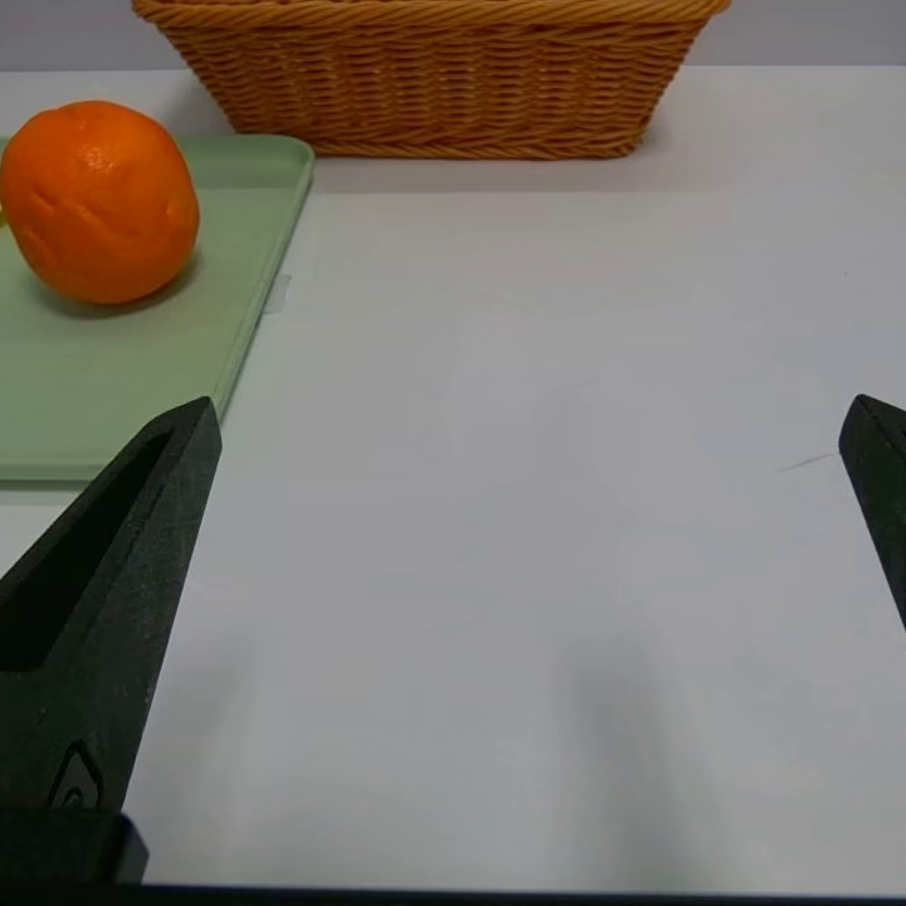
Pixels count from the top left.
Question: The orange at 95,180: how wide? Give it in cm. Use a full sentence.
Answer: The physical width of the orange at 95,180 comes out to 7.0 cm.

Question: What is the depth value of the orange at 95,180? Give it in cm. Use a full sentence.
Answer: The estimated depth of the orange at 95,180 from the camera is 29.5 cm.

